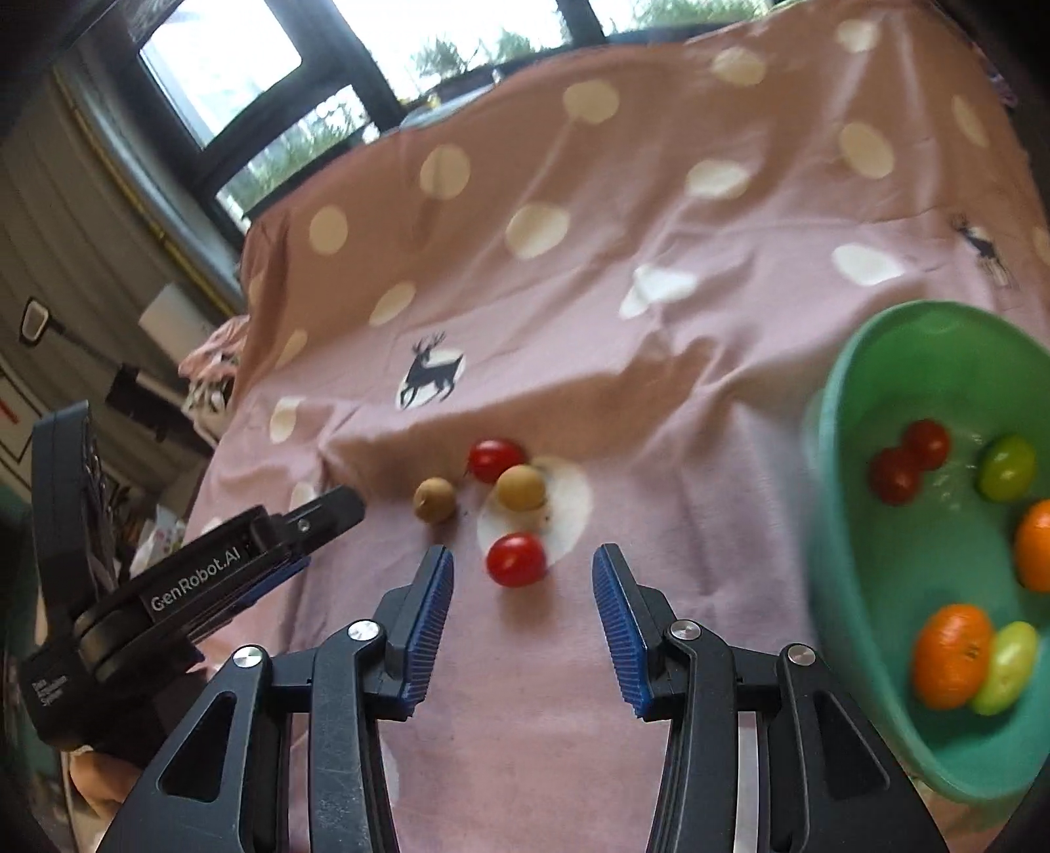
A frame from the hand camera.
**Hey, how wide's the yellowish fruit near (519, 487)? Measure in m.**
0.027

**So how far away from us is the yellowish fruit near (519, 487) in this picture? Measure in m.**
0.213

